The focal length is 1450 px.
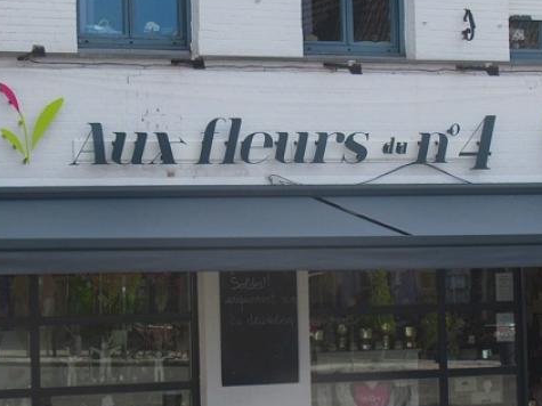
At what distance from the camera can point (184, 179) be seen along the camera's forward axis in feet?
46.7

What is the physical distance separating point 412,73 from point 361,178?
4.04 ft

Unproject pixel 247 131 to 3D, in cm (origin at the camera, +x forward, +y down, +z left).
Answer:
(1444, -71, 24)

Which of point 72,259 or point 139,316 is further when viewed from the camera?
point 139,316

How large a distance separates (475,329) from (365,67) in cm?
311

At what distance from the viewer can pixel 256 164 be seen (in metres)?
14.4

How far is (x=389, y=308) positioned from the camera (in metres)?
15.3

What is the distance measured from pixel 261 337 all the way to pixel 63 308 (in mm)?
1983

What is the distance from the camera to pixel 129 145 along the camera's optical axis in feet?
46.3

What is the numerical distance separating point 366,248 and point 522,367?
4.14 m

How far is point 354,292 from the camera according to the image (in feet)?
49.9

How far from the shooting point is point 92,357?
14522mm

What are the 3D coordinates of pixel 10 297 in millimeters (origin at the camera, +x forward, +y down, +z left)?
(14347, 919, 2536)

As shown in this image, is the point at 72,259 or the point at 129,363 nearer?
the point at 72,259

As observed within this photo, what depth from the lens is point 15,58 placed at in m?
13.8

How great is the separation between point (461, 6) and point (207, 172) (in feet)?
10.7

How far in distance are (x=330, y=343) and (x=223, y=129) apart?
2546mm

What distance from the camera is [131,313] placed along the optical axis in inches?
577

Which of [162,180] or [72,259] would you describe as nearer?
[72,259]

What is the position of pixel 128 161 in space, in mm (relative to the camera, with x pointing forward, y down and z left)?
(14104, -402, 1373)

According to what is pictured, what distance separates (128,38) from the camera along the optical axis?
572 inches
